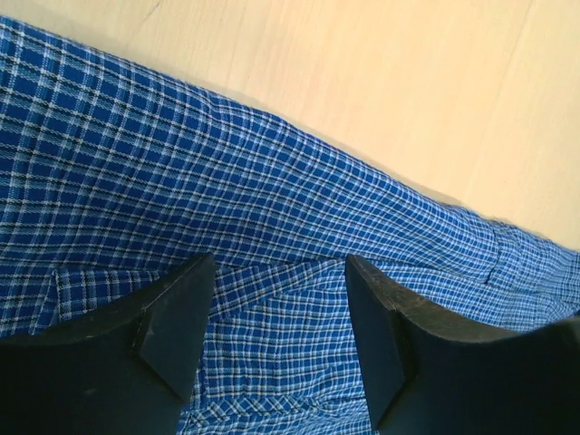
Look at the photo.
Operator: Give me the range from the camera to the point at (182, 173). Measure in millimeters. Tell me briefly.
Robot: About 130 mm.
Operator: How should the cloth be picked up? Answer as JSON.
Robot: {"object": "blue checked cloth", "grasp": "pinch a raised fold or edge between the fingers", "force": "gentle but firm", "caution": "lift slowly so it does not slip or snag"}
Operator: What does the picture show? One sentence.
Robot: It shows a wrinkled blue checked cloth on a light wood-coloured surface, with two black gripper fingers above it.
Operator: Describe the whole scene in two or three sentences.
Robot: A piece of dark blue fabric with a fine, light grid pattern lies on a pale, wood-like surface. The fabric is wrinkled and has a fold or overlapping layer across it. Two black gripper fingers reach in from the bottom of the view.
